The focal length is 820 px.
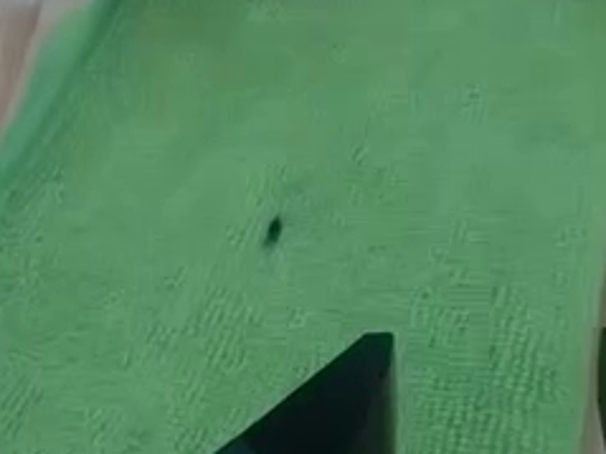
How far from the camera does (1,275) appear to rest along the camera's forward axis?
7.94 inches

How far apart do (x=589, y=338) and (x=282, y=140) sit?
0.094m

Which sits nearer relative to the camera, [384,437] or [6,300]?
[384,437]

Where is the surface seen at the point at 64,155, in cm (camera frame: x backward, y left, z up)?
(-22.4, 6.1, 1.9)

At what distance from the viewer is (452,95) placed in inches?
8.39

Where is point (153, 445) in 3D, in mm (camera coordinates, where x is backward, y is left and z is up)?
(-167, 29, -43)

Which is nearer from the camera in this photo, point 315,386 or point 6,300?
point 315,386

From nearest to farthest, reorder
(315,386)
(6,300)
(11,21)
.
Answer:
(315,386)
(6,300)
(11,21)

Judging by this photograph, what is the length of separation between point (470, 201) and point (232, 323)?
0.061 meters

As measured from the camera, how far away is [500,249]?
17.9 centimetres

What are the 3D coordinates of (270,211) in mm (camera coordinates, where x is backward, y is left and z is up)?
(-200, 7, 4)

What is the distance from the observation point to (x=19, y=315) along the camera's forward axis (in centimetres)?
19.4

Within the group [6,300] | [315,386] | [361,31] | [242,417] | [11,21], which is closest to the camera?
[315,386]

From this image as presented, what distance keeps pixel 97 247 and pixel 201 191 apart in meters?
0.028

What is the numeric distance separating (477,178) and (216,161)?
6.7 cm

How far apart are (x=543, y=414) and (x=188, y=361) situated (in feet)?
0.244

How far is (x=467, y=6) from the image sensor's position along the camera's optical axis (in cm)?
23.4

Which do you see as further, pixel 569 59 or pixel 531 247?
pixel 569 59

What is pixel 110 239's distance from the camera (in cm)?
20.4

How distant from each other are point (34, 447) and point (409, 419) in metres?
0.075

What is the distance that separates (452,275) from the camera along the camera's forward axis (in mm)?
177

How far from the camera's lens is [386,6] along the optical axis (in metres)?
0.240

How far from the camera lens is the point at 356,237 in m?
0.190
